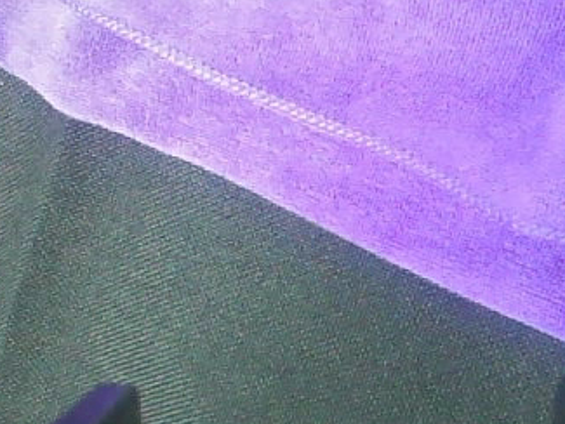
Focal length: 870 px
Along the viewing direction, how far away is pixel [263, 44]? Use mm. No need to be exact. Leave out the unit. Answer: 253
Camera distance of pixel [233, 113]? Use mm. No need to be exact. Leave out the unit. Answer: 267
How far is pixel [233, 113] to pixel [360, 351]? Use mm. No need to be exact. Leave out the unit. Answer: 83
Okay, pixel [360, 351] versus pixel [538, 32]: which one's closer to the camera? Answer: pixel [538, 32]
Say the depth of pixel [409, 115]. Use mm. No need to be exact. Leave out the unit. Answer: 239
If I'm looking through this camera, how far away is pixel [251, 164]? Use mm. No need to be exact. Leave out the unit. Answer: 270
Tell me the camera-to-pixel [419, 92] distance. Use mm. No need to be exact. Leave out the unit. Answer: 236
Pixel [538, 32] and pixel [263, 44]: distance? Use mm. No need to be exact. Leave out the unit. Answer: 79
